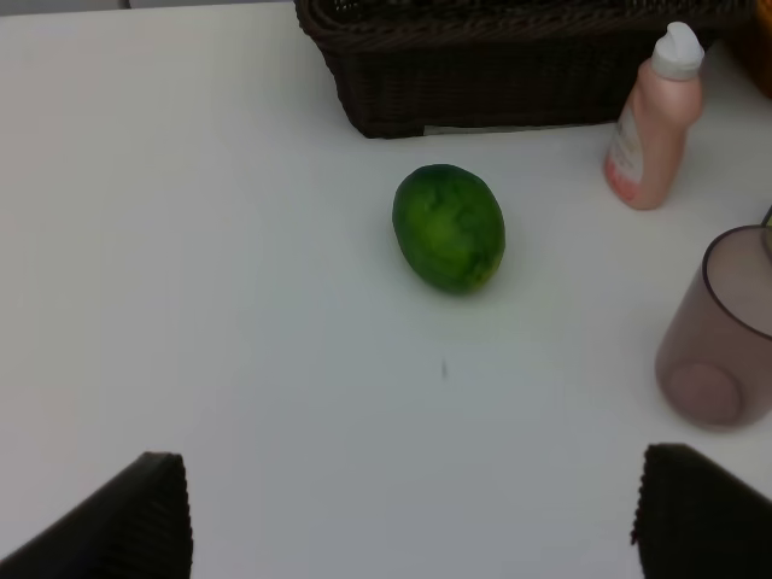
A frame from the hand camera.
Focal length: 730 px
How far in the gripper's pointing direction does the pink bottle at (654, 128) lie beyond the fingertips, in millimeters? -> 341 millimeters
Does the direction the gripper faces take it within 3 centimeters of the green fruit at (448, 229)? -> Nope
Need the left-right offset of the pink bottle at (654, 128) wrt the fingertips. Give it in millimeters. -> 155 millimeters right
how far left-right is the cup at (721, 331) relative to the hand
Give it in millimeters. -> 147 millimeters right
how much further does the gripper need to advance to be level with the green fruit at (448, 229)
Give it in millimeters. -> 299 millimeters
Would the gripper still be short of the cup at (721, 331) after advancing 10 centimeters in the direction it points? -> Yep
